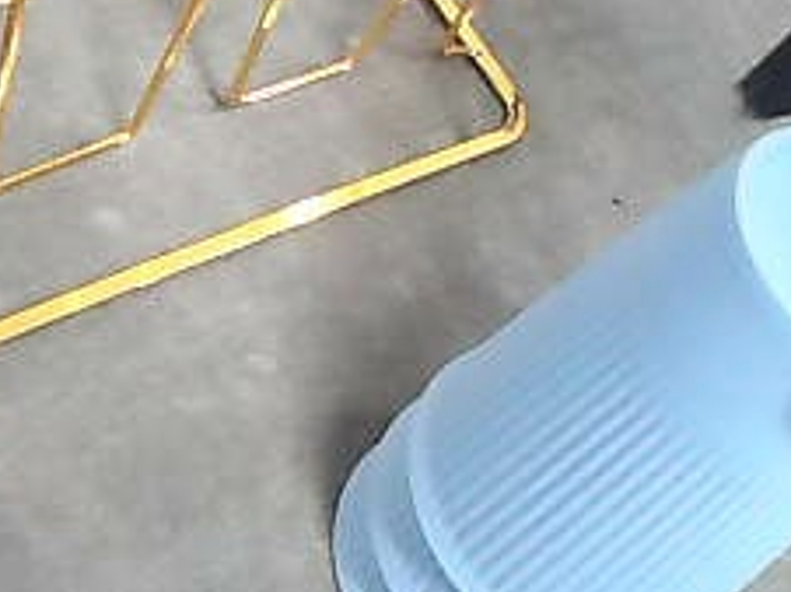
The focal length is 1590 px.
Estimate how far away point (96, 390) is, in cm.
38.6
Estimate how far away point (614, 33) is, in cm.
53.7
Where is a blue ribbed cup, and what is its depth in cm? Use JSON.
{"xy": [645, 439], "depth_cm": 29.7}
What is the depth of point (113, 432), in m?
0.381
